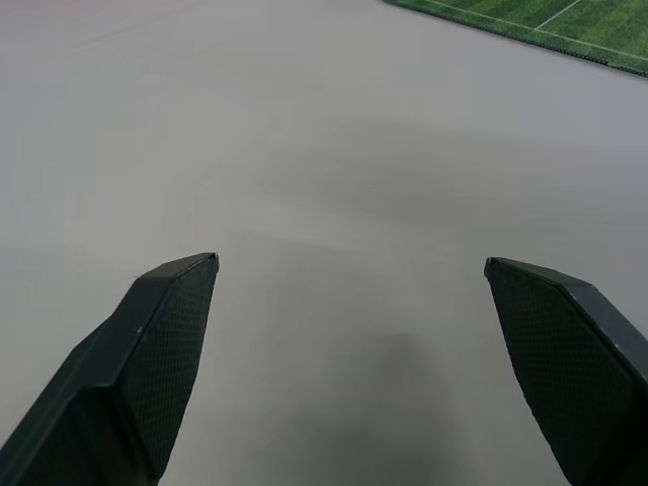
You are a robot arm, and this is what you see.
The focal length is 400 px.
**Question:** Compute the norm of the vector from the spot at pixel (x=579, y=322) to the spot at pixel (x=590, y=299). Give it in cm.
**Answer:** 0.7

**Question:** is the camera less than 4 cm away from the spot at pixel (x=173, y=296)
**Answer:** no

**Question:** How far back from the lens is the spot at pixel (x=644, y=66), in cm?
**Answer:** 20.6

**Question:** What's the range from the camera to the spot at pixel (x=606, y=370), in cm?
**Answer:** 6.0

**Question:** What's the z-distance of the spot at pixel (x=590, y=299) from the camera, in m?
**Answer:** 0.069

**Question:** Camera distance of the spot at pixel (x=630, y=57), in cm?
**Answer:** 21.3

